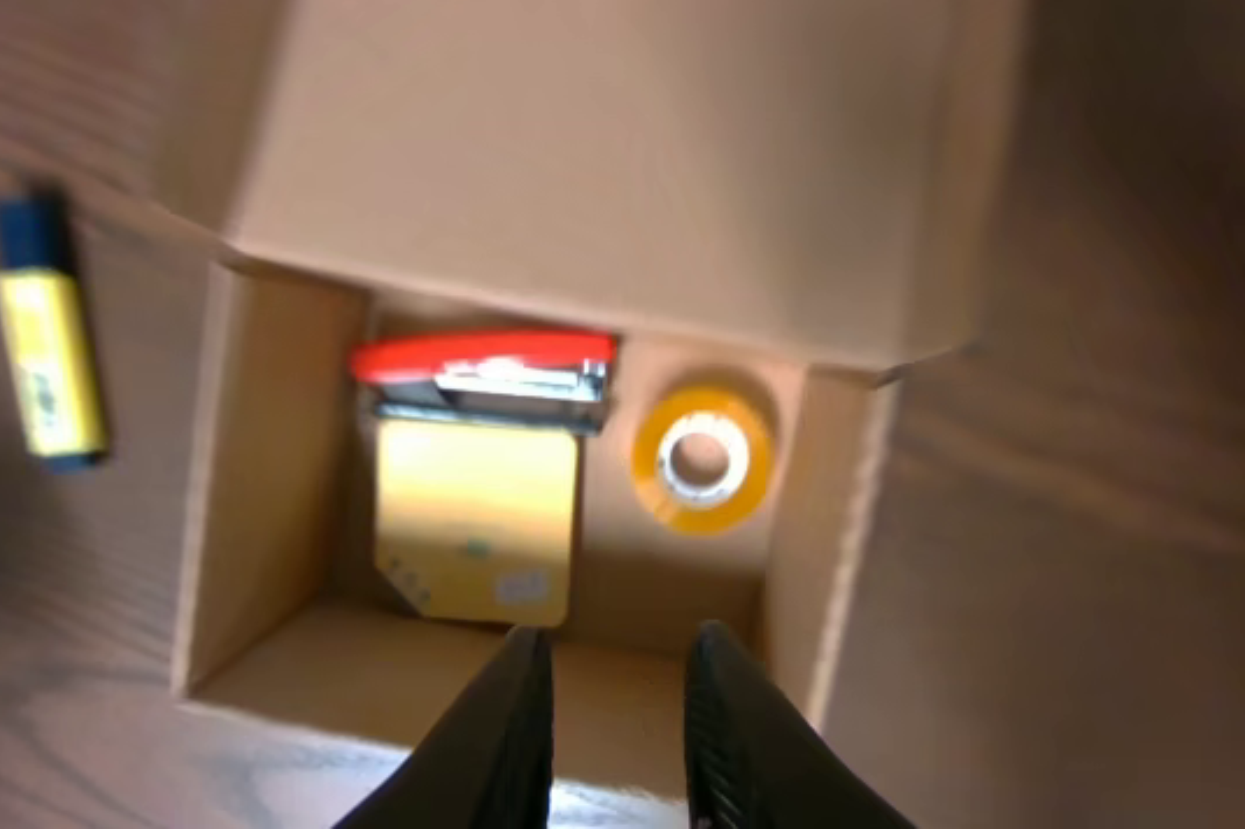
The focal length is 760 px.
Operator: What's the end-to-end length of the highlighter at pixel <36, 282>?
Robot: 11.3cm or so.
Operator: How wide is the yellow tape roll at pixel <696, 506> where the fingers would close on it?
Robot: Approximately 5.4cm.
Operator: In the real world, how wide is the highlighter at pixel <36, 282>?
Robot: About 3.1cm across.
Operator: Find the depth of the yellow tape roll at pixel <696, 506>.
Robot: About 29.9cm from the camera.
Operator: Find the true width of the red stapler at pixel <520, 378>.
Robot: I'd estimate 3.7cm.
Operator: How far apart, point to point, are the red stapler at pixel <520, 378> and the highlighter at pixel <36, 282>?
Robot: roughly 20.5cm
